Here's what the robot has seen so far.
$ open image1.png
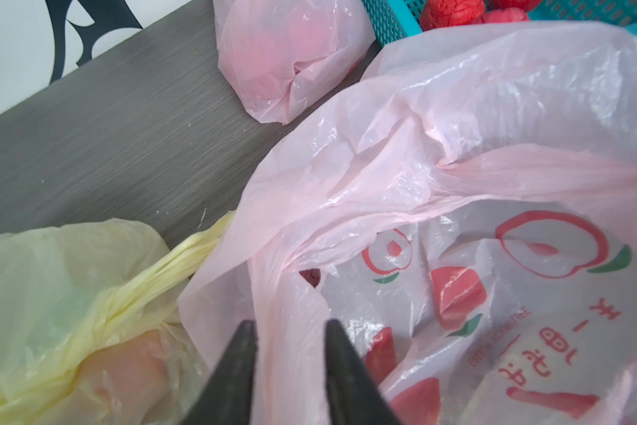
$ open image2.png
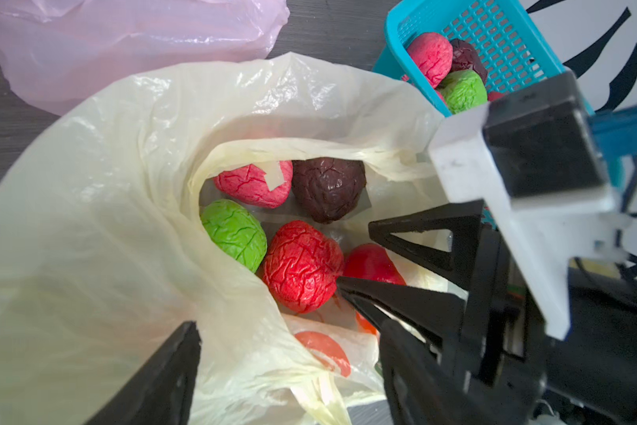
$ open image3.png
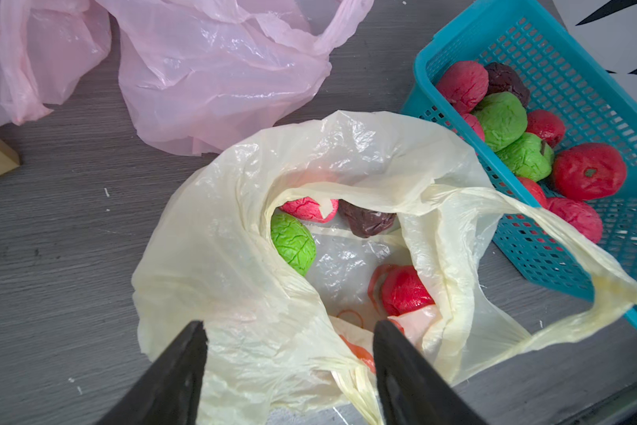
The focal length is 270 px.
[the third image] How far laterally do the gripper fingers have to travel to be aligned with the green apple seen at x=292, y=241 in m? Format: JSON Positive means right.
{"right_m": 0.009}

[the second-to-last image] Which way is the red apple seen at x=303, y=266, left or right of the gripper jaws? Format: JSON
{"answer": "right"}

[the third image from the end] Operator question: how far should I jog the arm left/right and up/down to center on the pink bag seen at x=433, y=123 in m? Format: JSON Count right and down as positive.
{"right_m": 0.081, "down_m": -0.053}

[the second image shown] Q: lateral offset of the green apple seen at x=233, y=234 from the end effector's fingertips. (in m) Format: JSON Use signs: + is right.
{"right_m": -0.033}

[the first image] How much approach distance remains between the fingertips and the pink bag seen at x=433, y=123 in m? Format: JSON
{"answer_m": 0.080}

